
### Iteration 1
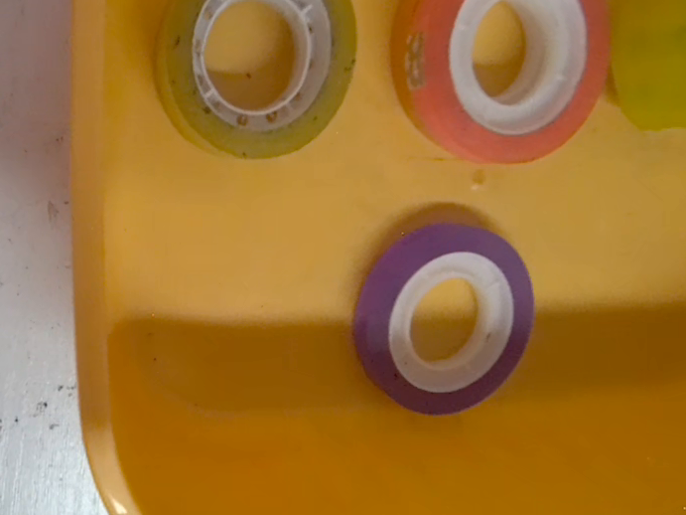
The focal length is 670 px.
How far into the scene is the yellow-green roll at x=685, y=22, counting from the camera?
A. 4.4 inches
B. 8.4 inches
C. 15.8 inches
B.

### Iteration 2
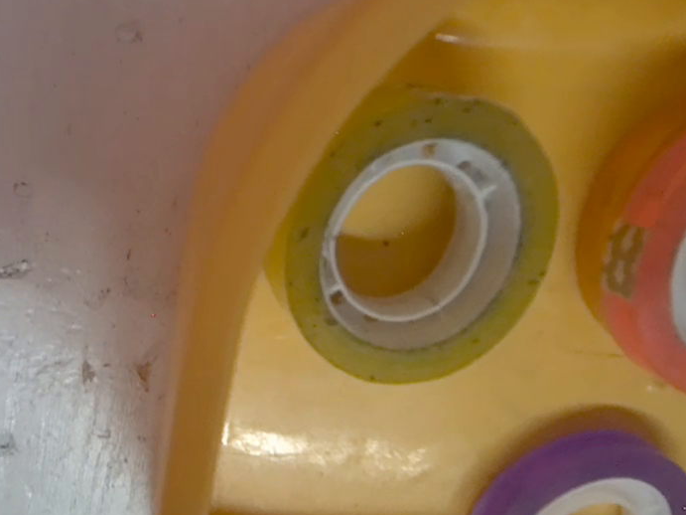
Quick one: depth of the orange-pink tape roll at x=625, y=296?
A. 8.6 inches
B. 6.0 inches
B.

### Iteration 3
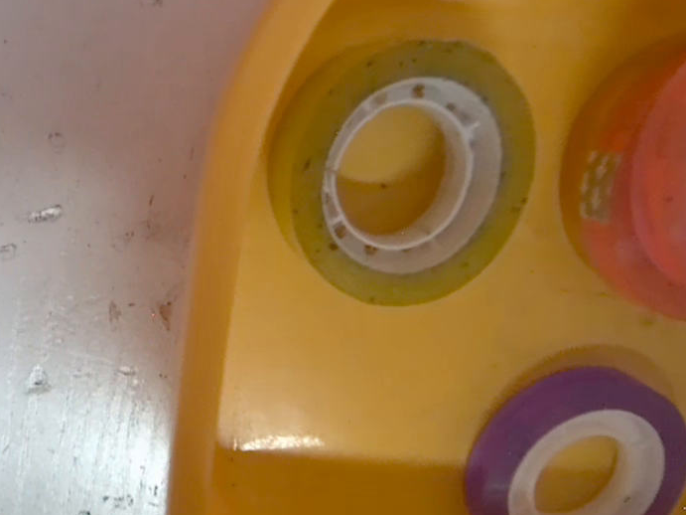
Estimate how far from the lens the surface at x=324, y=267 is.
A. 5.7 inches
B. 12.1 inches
A.
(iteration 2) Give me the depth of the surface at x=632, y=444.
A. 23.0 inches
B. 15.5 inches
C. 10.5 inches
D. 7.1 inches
D.
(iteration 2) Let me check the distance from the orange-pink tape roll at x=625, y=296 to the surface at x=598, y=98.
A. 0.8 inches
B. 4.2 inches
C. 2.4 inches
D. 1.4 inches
D.
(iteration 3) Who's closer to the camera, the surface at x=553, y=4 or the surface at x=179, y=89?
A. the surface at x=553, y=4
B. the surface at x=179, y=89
B.
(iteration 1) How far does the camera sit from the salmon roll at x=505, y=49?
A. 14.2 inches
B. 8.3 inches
B.
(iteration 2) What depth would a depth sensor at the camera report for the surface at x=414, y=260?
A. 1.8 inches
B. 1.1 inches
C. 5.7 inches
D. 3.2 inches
C.
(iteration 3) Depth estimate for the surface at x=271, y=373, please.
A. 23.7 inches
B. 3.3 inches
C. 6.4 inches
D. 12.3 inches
C.
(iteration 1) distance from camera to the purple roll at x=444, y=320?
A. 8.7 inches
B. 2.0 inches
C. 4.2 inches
A.
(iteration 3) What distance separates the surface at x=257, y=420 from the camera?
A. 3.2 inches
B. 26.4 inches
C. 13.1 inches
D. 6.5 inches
D.
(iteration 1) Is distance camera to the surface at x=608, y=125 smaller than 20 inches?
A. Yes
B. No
A.
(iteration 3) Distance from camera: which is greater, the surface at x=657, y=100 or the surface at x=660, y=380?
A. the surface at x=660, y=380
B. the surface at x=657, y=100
A.
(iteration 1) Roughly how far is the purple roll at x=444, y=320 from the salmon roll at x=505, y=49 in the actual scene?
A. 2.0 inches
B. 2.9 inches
B.
